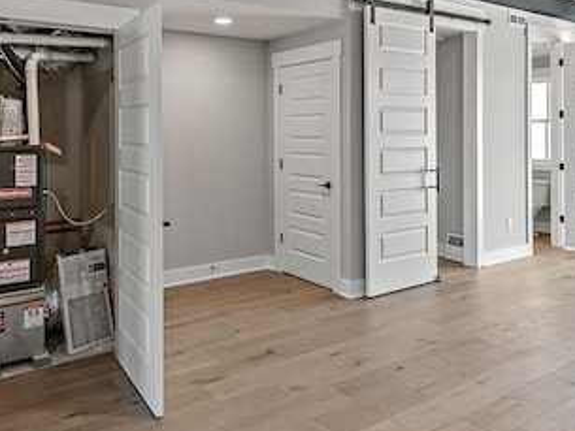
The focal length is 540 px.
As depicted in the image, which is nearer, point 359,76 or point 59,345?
point 59,345

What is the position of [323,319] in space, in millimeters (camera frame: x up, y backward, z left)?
(-778, -4279, -242)

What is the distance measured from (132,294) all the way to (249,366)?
89 centimetres

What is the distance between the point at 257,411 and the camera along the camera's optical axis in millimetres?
2836

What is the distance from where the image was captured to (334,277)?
4.97 metres

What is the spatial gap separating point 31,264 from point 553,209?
640cm

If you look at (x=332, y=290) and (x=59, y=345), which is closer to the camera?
(x=59, y=345)

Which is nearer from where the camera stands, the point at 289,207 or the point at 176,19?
the point at 176,19

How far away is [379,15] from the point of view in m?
4.71

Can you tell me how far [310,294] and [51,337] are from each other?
2.23m

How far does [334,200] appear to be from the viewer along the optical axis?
16.1 ft

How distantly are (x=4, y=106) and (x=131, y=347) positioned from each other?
1.77 metres

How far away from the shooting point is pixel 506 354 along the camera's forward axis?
12.3 ft

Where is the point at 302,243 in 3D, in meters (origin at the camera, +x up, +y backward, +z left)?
(-0.26, -5.32, -0.11)

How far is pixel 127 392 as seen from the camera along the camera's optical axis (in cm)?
296

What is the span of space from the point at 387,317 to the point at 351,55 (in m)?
2.18

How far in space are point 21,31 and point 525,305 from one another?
4436 mm

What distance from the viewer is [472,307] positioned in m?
4.71

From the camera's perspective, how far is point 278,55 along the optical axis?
17.3ft

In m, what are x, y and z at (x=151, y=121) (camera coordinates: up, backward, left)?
(0.47, -2.53, 0.67)

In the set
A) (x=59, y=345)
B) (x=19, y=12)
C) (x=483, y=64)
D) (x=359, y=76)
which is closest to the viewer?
(x=19, y=12)

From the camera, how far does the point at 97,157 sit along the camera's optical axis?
3.82 metres

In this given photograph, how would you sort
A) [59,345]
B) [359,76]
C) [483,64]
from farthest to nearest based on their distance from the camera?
[483,64]
[359,76]
[59,345]
